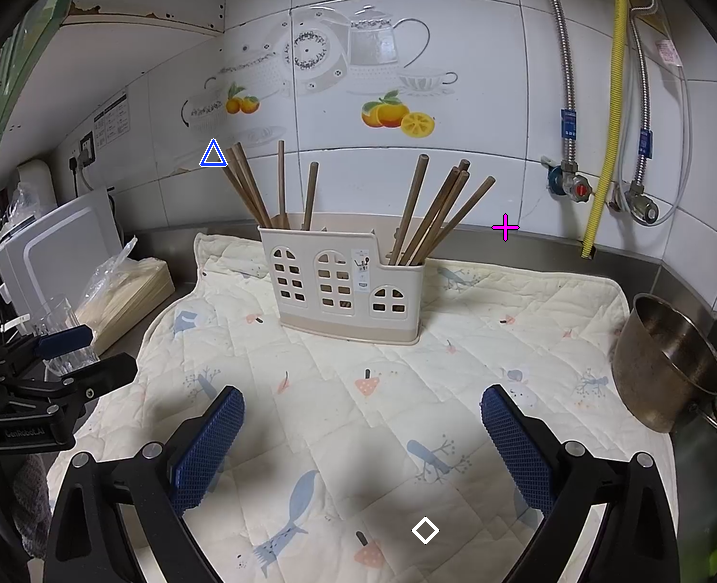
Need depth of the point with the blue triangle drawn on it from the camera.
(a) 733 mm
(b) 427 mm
b
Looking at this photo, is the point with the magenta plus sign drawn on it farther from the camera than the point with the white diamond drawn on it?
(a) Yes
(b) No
a
